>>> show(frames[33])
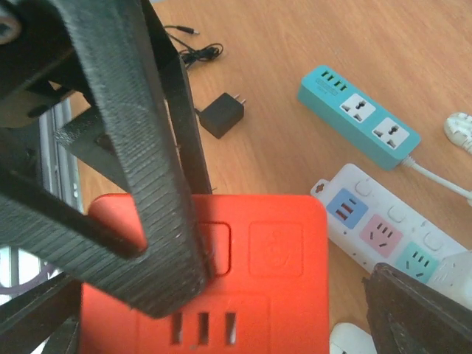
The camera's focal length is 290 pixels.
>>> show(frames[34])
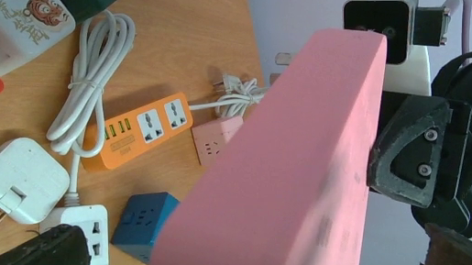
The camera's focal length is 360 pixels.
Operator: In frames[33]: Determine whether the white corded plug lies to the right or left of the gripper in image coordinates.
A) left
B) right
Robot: B)
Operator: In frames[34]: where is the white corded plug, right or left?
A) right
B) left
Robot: B)
